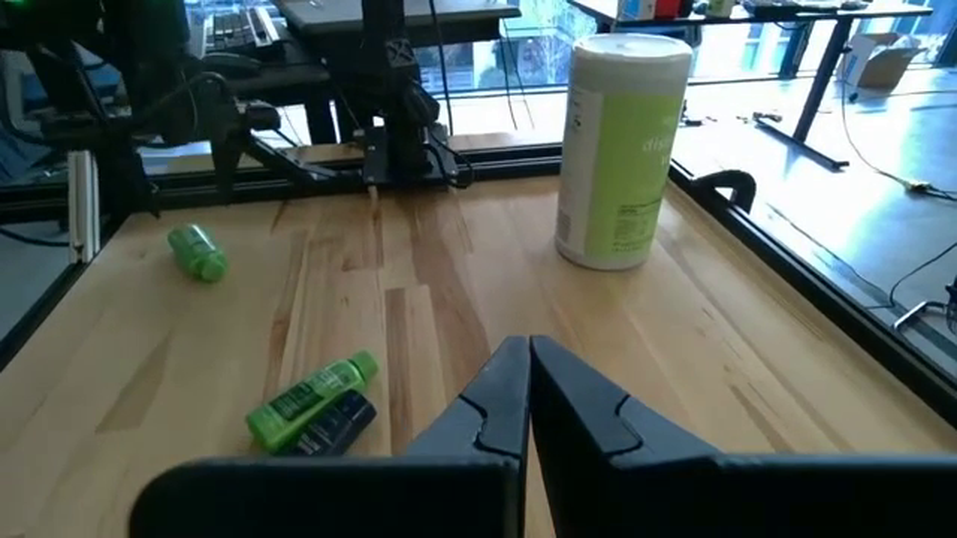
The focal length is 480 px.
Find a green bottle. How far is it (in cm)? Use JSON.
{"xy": [201, 259], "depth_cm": 48.3}
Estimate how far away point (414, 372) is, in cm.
39.3
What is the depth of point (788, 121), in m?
3.22
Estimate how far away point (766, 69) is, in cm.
364.8
